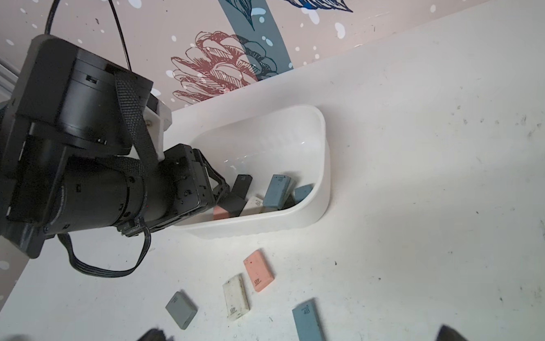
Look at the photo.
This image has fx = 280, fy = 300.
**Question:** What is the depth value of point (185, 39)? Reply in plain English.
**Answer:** Maybe 0.609 m.

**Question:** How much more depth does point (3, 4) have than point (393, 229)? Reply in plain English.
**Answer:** 0.308 m more distance.

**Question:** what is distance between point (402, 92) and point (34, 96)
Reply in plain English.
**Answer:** Around 0.411 m, point to point.

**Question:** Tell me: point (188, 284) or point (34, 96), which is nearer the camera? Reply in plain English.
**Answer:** It's point (34, 96).

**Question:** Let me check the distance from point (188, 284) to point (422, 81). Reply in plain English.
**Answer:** Close to 0.440 m.

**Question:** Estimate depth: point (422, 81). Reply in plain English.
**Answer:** The depth is 0.397 m.

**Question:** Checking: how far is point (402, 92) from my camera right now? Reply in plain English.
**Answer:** It's 0.404 m away.

